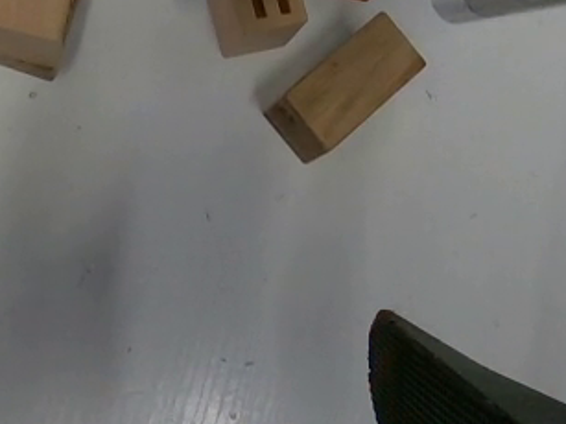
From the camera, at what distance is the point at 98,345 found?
0.921 ft

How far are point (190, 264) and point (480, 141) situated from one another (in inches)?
5.92

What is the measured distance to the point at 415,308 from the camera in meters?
0.329

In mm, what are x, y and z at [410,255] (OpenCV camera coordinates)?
(56, 20, 332)

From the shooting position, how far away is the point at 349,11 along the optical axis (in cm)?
33.9

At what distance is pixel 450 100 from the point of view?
350mm

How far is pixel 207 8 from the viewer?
12.44 inches

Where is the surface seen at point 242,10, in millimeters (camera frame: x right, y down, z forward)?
(-17, -80, 290)

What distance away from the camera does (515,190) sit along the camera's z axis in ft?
1.163

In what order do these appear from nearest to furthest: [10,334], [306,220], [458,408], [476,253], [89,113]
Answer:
[458,408], [10,334], [89,113], [306,220], [476,253]

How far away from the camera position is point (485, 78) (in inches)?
14.09

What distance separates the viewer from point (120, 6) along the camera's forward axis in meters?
0.303

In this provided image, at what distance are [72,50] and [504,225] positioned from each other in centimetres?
21.0

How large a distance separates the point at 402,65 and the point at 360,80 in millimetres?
21

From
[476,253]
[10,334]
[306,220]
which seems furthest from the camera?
[476,253]

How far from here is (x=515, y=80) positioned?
1.192ft

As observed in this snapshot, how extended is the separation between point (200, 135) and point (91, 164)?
48 mm

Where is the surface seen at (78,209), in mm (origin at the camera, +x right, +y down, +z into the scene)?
(-83, -1, 286)

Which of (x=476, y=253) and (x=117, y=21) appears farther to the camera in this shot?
(x=476, y=253)

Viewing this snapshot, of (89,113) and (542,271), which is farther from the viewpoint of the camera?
(542,271)

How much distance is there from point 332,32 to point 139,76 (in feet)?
0.301

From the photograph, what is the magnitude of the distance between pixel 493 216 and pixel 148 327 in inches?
6.63
